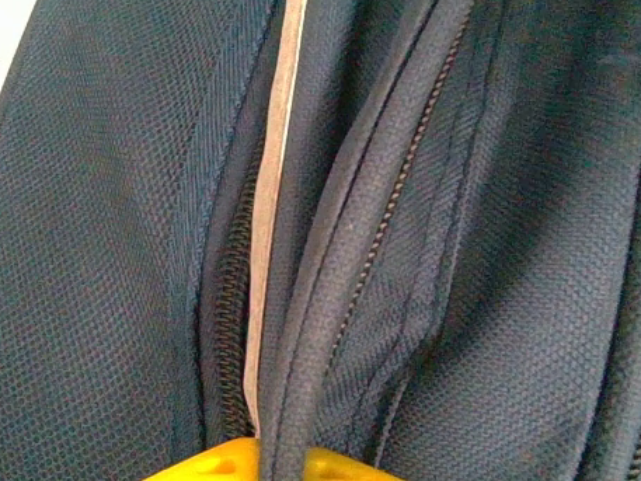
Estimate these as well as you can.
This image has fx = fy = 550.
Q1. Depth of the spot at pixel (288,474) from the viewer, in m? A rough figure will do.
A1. 0.07

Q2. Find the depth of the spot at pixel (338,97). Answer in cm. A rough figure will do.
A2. 10

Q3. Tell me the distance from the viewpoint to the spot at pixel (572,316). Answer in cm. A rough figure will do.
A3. 10

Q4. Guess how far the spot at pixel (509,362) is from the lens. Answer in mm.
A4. 95

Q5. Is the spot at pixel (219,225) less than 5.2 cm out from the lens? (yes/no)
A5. No.

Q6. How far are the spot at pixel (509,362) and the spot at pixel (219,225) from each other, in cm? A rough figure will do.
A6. 6

